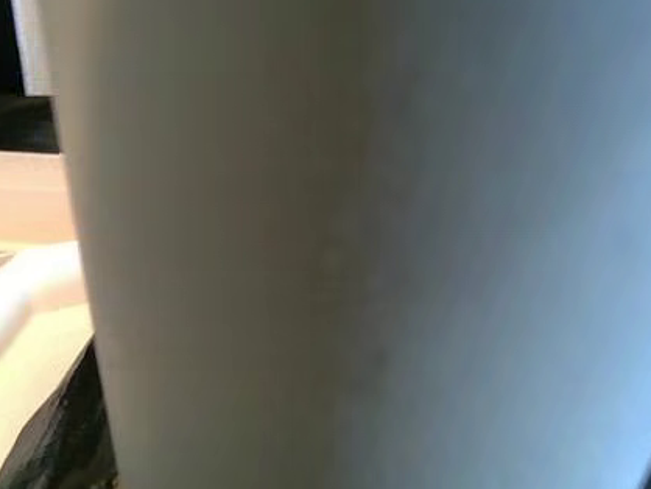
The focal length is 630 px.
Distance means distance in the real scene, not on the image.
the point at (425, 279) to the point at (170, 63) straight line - 24 mm
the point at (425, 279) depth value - 47 mm
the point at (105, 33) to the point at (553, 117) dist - 31 mm
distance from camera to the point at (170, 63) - 41 mm
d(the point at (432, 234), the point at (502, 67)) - 12 mm
